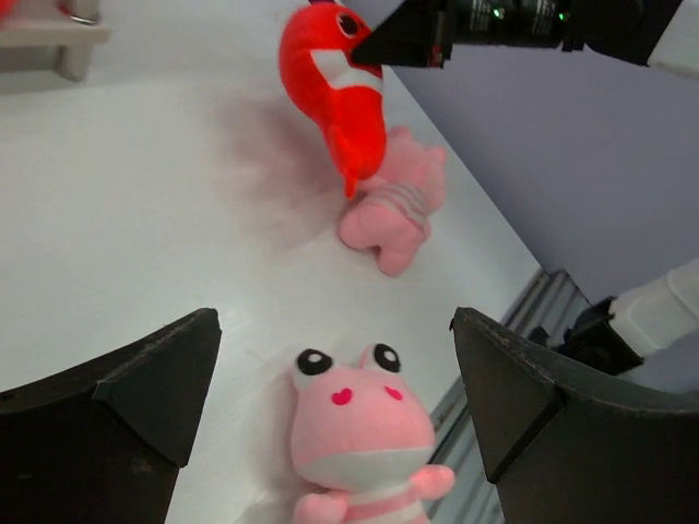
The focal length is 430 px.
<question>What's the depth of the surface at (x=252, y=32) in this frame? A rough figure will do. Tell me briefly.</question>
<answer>I'd say 587 millimeters.</answer>
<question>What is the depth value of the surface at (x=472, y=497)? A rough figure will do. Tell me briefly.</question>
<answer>429 millimeters from the camera.</answer>
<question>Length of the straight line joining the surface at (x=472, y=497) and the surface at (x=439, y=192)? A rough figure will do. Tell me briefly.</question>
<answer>346 millimeters</answer>
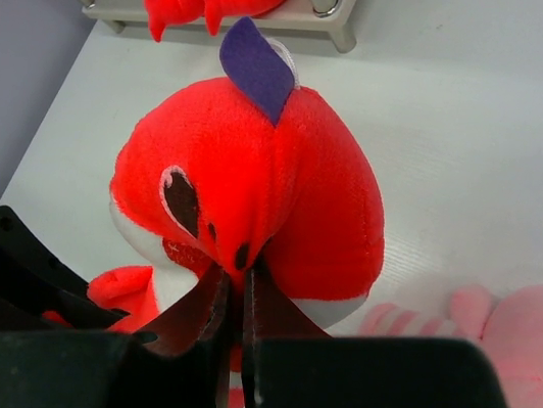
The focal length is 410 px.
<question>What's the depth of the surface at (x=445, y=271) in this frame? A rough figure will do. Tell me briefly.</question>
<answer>I'd say 344 millimeters.</answer>
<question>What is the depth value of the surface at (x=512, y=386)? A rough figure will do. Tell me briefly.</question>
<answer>233 millimeters from the camera.</answer>
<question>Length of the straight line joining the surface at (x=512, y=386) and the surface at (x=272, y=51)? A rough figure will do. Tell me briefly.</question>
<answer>230 millimeters</answer>
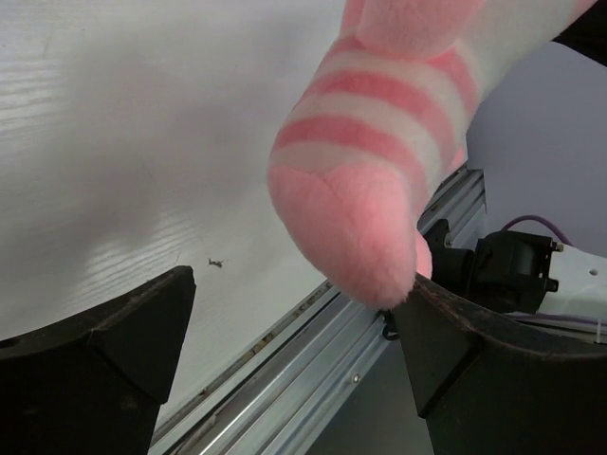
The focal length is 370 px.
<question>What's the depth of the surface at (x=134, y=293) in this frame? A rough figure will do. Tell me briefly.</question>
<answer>I'd say 112 millimeters.</answer>
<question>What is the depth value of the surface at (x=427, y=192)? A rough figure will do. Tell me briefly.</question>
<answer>122 millimeters from the camera.</answer>
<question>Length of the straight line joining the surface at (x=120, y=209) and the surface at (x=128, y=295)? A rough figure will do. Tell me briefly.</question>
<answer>106 millimeters</answer>
